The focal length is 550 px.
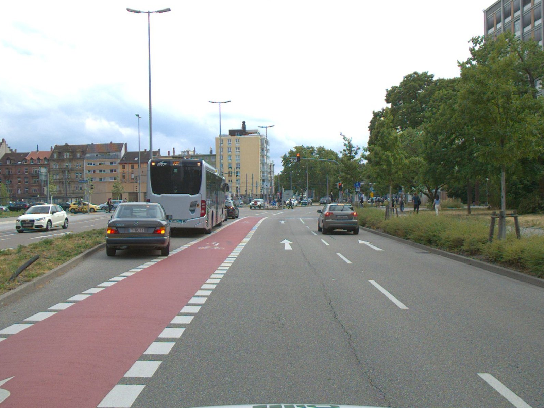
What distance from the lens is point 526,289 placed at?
970 cm

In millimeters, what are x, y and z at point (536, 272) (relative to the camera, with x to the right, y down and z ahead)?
(5206, 1276, 10856)

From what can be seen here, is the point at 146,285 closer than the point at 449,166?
Yes

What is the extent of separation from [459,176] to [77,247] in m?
32.6

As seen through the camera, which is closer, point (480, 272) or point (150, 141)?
point (480, 272)

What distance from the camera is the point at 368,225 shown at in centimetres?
3126

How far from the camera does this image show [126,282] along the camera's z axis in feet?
33.7

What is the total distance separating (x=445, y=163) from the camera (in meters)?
40.2

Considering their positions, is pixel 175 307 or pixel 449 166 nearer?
pixel 175 307

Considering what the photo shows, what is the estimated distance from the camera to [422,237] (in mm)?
18839

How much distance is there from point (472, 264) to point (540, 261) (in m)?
2.85

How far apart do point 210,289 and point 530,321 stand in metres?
5.01

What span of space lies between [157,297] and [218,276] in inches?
107

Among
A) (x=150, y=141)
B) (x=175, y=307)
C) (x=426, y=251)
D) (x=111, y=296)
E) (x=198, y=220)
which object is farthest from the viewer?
(x=150, y=141)

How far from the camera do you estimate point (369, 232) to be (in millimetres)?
27482

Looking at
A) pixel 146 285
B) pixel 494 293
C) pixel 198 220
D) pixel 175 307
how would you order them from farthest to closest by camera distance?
pixel 198 220, pixel 146 285, pixel 494 293, pixel 175 307

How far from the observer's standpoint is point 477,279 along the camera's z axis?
1099 cm

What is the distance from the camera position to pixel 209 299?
8564mm

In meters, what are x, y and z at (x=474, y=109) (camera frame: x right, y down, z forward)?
(5.13, -2.27, 13.93)

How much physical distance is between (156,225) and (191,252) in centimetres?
236

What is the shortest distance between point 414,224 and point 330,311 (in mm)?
13866

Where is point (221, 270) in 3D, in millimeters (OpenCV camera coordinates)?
(-1121, 1412, 12181)

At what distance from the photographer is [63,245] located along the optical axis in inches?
665
